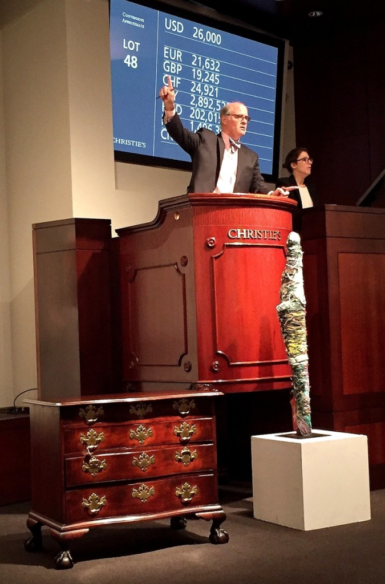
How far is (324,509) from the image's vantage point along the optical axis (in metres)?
3.87

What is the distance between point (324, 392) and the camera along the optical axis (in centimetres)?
466

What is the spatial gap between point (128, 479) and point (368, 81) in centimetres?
543

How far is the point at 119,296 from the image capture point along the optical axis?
467 centimetres

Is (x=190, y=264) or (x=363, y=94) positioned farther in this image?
(x=363, y=94)

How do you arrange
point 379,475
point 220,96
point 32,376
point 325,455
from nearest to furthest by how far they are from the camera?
point 325,455 < point 379,475 < point 32,376 < point 220,96

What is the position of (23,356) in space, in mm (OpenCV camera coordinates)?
(-1170, 445, 5941)

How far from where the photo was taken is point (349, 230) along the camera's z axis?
15.6 feet

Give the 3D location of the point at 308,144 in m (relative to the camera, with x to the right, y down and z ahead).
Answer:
(1.10, -1.41, 8.18)

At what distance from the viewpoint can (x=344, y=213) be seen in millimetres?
4742

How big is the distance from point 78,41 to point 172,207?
2.31m

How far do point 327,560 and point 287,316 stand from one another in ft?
3.76

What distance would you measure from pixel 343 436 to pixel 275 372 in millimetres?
435

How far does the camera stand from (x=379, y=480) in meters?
4.76

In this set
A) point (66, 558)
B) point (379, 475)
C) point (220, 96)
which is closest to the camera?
point (66, 558)

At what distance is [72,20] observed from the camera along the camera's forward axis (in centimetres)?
582

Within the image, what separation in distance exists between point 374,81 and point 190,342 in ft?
15.4

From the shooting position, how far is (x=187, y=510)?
3.58 meters

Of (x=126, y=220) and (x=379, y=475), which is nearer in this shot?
(x=379, y=475)

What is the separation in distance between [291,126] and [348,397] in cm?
421

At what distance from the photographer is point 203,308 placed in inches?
155

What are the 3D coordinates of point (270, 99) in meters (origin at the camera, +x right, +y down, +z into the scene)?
(0.69, -1.71, 7.61)

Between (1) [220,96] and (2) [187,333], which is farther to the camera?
(1) [220,96]
